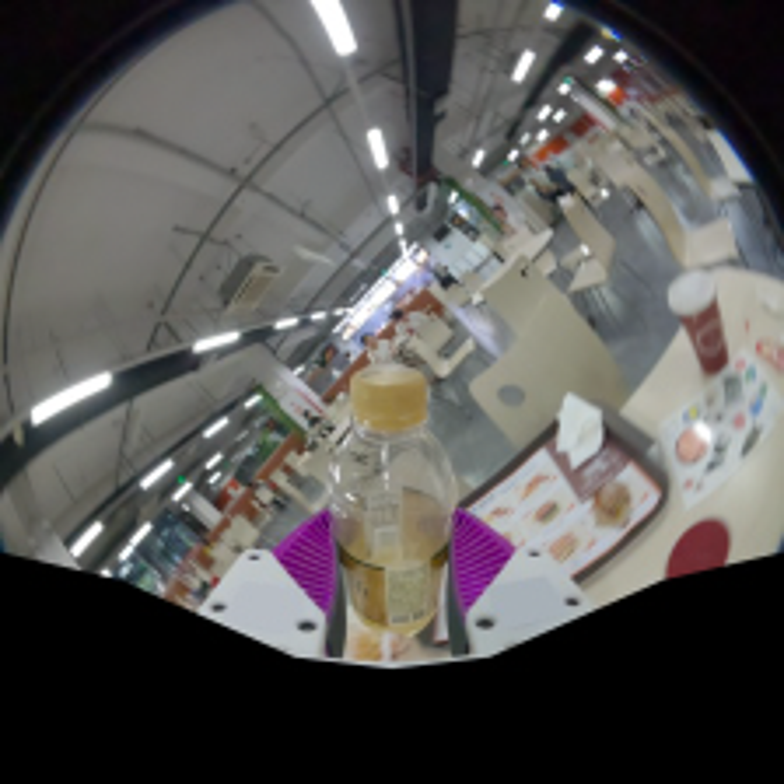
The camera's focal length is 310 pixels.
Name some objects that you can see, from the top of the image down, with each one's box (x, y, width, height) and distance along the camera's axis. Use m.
1. ceiling light: [368, 130, 20, 38]; 2.714 m
2. air conditioner: [220, 256, 60, 56]; 3.649 m
3. white crumpled napkin: [556, 392, 50, 77]; 0.405 m

